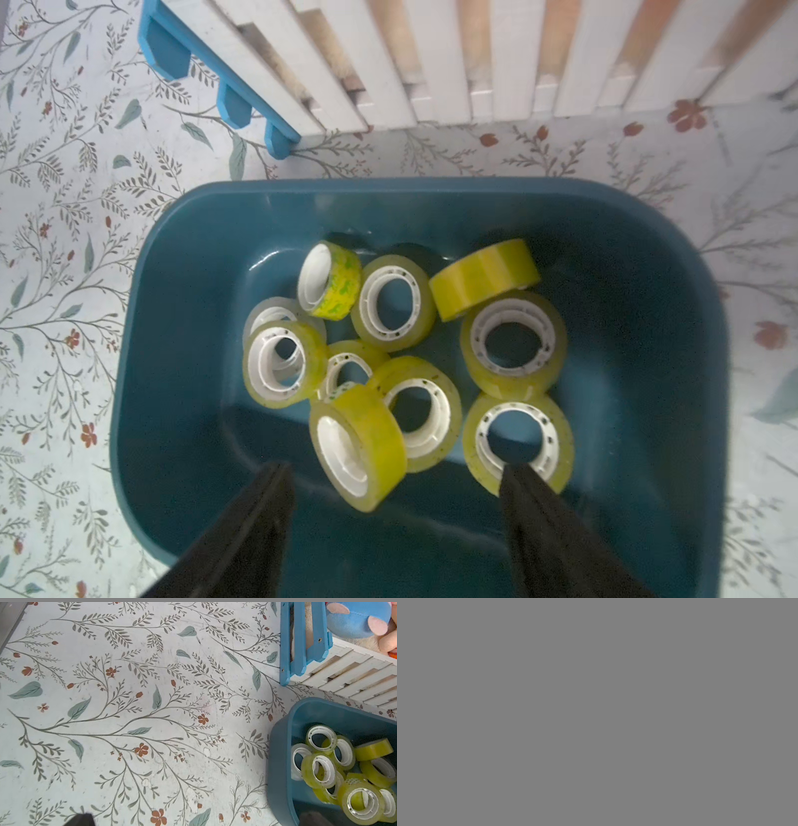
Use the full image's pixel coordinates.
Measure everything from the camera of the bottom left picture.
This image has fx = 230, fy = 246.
Determine if the end effector, advanced 9.3 cm along its pointing direction, would still be short of the box at pixel [277, 777].
(1) No
(2) Yes
2
Operator check: the box at pixel [277, 777] left or right of TCP?
(1) left
(2) right
2
